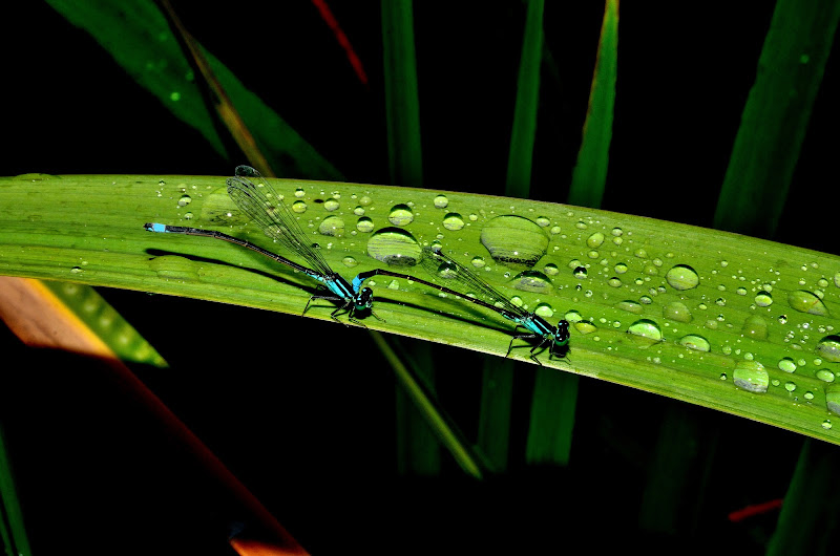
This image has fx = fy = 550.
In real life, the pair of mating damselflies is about 5.8cm long.
